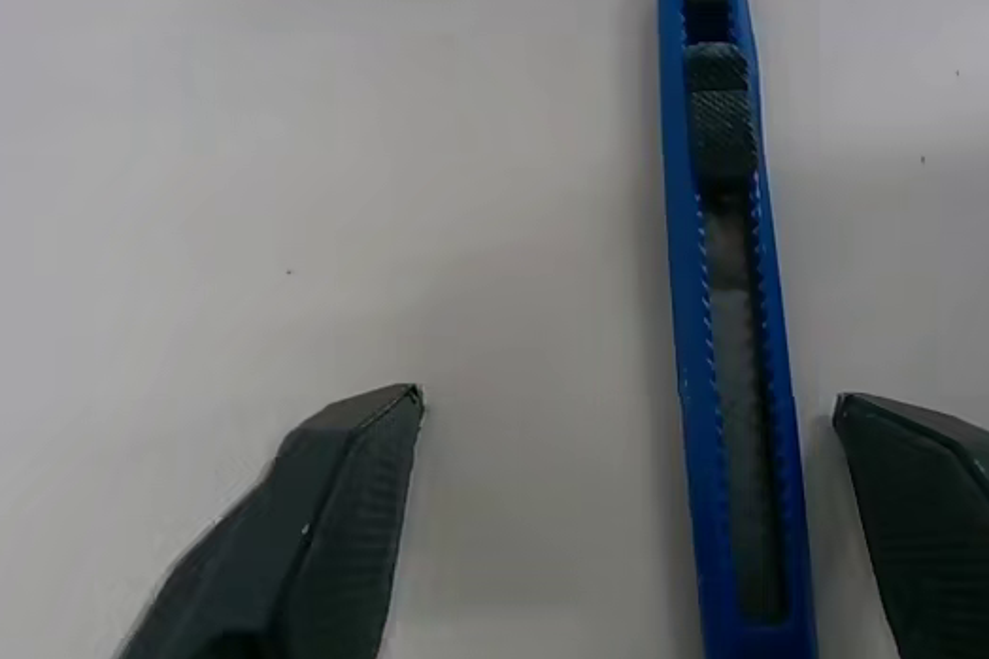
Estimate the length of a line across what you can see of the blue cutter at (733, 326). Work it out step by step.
Real span ≈ 1.4 cm
Endpoints: (673, 333), (782, 322)
Span in pixels = sqrt((782 - 673)^2 + (333 - 322)^2) = 110 px
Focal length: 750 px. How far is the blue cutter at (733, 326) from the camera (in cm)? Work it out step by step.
Depth = focal length * real span / span in pixels = 750 * 1.4 / 110 = 9.5 cm
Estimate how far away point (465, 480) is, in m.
0.097
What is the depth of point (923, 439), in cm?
8.0
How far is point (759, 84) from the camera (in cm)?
10.8
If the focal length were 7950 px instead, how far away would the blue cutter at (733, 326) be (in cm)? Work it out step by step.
Depth = focal length * real span / span in pixels = 7950 * 1.4 / 110 = 101.2 cm
